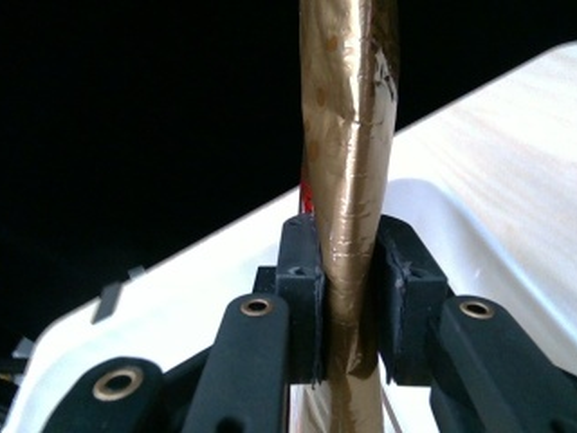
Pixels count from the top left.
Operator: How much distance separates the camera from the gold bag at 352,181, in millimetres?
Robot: Roughly 73 millimetres from the viewpoint.
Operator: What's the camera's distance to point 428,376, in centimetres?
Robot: Estimated at 7.7 centimetres.
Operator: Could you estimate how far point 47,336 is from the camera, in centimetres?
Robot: It's about 40.2 centimetres away.
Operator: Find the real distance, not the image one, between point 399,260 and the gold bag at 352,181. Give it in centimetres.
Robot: Roughly 2.0 centimetres in a straight line.
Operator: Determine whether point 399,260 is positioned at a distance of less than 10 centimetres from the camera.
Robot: yes
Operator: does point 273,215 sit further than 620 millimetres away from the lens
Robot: no
